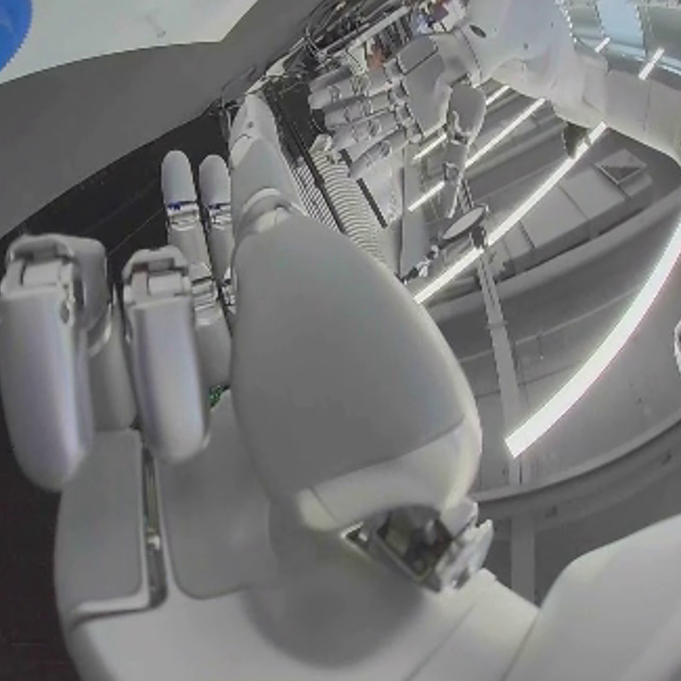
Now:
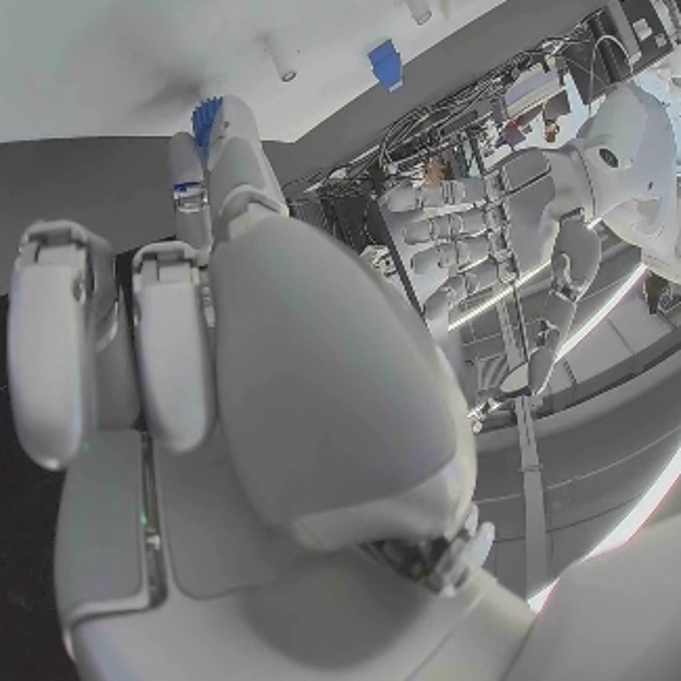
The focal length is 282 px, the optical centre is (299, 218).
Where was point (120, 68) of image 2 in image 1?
[105, 13]
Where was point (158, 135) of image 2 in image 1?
[124, 50]
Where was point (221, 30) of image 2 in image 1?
out of view
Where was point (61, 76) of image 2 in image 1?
[77, 24]
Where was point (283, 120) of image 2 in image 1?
[206, 25]
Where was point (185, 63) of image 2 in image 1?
[138, 3]
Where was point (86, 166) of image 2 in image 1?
[81, 81]
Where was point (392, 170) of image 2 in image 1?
[323, 57]
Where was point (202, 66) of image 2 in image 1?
[146, 2]
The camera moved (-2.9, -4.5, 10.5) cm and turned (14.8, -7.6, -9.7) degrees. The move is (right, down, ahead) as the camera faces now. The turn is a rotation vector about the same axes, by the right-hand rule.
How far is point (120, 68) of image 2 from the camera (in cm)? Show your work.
In image 1: (105, 13)
Lens distortion: too large to triangulate
Depth ≈ 8.6 cm
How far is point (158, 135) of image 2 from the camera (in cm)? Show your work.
In image 1: (124, 50)
Lens distortion: too large to triangulate
Depth ≈ 14.3 cm
